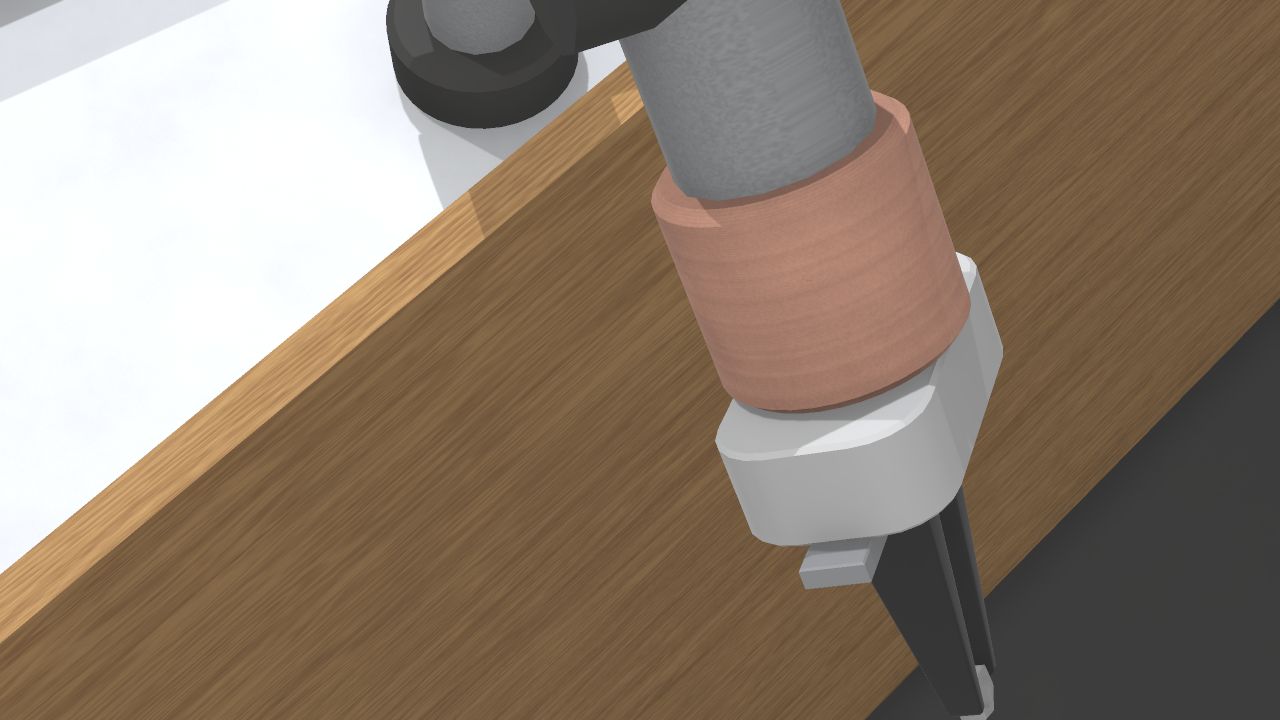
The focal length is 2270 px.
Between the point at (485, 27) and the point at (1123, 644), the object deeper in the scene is the point at (1123, 644).
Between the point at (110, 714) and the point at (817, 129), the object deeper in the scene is the point at (110, 714).
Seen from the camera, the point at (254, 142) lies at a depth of 1.017 m.
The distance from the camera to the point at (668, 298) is 0.990 m.
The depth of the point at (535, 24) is 1.003 m.
